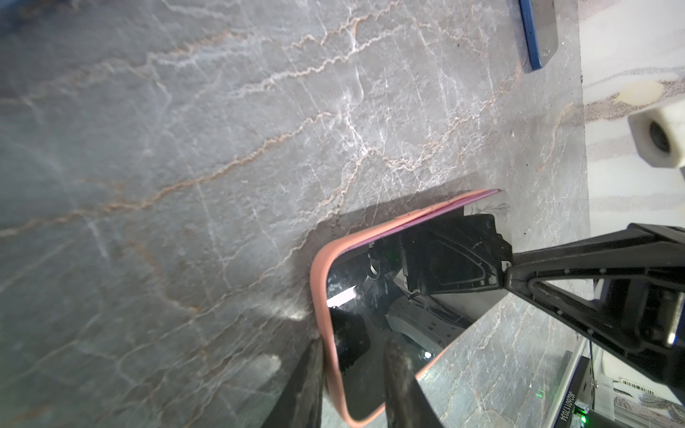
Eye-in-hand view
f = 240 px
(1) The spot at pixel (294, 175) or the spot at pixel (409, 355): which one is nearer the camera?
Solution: Depth-wise, of the spot at pixel (294, 175) and the spot at pixel (409, 355), the nearer is the spot at pixel (294, 175).
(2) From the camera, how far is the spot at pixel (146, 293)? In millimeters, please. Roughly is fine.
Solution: The spot at pixel (146, 293) is at a depth of 67 mm.
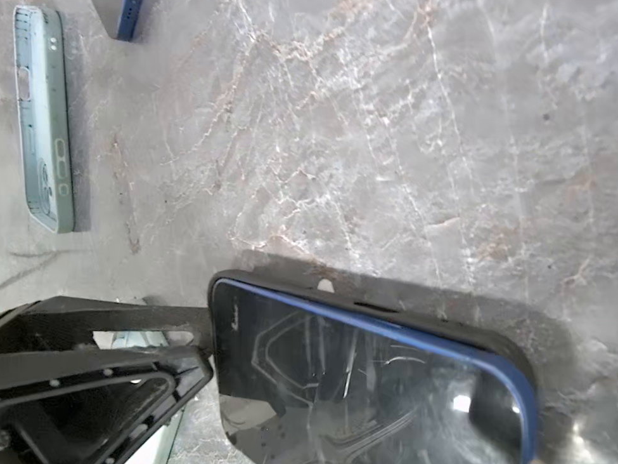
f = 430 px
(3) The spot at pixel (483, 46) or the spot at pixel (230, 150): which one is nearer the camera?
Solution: Depth-wise, of the spot at pixel (483, 46) and the spot at pixel (230, 150), the nearer is the spot at pixel (483, 46).
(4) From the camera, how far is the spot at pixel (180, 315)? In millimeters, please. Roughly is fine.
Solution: The spot at pixel (180, 315) is at a depth of 220 mm.
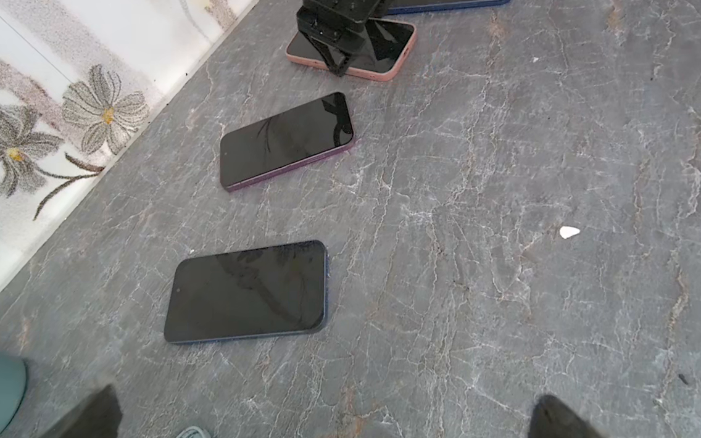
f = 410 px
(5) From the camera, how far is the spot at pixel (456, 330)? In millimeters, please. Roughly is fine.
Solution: The spot at pixel (456, 330) is at a depth of 301 mm.
